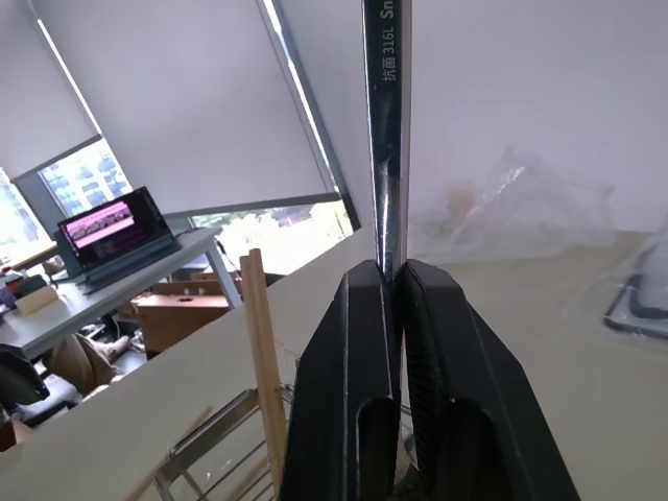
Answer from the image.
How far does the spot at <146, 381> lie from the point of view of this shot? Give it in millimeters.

591 mm

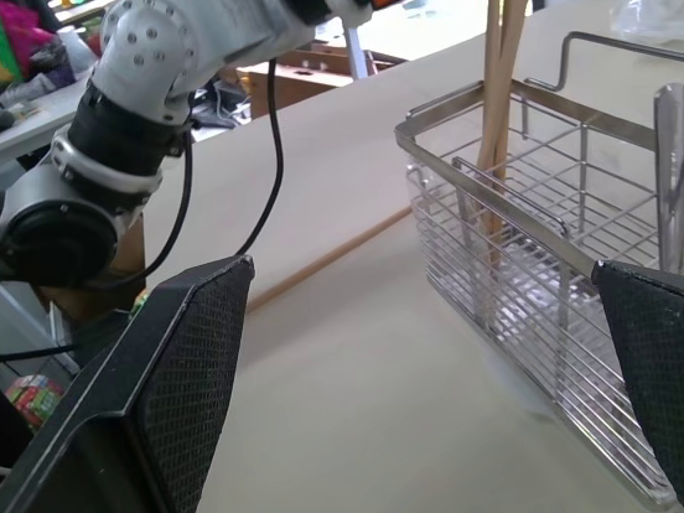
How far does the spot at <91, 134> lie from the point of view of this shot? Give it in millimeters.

286 mm

